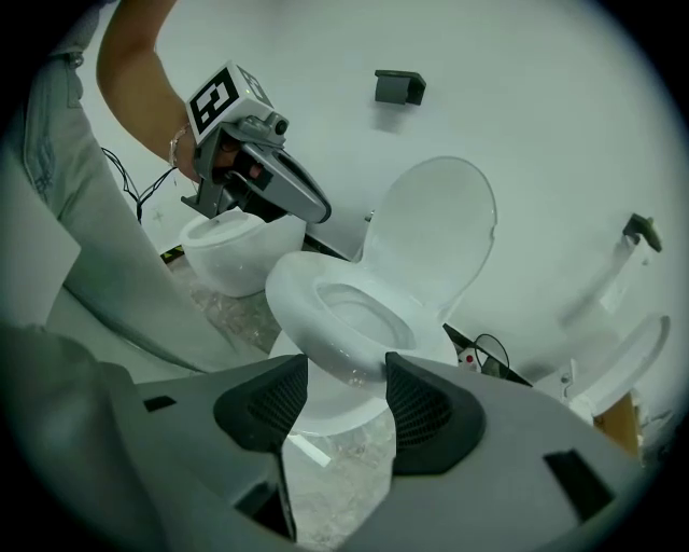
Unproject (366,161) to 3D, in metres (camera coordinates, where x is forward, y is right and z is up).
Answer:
(0.687, 0.100, 0.547)

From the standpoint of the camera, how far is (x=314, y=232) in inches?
45.67

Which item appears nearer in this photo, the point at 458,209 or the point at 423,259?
the point at 458,209

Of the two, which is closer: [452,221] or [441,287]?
[452,221]

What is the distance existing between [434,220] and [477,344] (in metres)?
0.706

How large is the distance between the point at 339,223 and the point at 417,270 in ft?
2.121

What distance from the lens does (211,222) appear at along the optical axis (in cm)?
68.6

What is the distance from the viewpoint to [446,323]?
0.842 m

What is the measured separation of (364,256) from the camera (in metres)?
0.563

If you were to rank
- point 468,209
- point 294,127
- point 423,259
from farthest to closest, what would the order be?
point 294,127, point 423,259, point 468,209

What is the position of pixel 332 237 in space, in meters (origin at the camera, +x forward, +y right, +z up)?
(1.086, -0.093, 0.252)

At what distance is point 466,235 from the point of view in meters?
0.365

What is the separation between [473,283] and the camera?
0.382 metres

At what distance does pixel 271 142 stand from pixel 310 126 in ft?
3.076

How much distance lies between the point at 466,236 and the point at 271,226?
0.721m

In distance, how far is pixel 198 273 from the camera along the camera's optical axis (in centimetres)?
62.5

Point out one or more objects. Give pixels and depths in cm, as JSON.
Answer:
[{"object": "lid", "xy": [432, 232], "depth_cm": 41.7}]

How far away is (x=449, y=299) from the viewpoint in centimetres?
43.6
